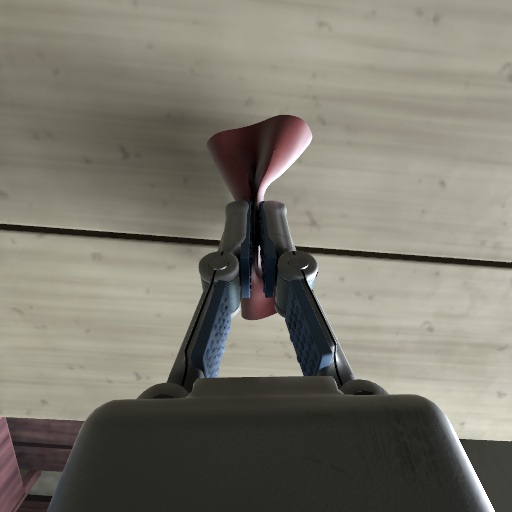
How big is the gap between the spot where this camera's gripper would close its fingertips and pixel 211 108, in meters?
0.113

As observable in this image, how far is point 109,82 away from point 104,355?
22.4 centimetres

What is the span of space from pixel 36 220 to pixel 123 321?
105mm

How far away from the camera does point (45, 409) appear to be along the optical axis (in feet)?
0.895

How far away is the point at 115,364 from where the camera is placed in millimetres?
258

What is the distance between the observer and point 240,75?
18.6cm

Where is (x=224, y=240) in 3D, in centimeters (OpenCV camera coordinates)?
(-1.3, -0.6, 11.5)

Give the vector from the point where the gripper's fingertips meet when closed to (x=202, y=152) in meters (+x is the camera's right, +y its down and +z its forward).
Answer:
(-0.039, -0.066, 0.065)

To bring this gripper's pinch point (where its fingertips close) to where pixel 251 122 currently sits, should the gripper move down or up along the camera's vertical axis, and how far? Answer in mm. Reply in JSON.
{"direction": "up", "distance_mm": 85}

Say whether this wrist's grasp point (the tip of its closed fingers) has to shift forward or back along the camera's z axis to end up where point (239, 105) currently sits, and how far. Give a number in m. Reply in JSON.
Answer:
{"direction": "forward", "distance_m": 0.056}

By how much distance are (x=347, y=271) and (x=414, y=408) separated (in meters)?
0.187

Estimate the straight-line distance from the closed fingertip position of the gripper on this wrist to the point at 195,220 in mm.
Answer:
95

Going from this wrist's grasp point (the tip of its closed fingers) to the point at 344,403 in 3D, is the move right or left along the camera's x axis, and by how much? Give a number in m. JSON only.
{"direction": "right", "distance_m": 0.017}

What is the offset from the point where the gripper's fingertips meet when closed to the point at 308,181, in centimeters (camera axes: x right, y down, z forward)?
(4.0, -4.7, 7.3)

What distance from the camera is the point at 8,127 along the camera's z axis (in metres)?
0.194

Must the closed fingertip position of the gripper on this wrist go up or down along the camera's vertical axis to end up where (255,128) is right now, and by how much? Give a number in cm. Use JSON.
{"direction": "up", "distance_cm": 5.8}

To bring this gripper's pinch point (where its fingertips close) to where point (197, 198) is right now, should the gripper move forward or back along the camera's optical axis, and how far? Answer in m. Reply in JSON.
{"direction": "forward", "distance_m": 0.075}

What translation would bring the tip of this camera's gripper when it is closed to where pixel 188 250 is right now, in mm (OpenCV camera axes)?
(-55, 5, 88)

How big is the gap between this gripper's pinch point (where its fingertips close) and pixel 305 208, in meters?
0.092

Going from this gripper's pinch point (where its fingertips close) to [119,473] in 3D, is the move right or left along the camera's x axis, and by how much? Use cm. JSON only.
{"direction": "left", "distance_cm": 2.2}
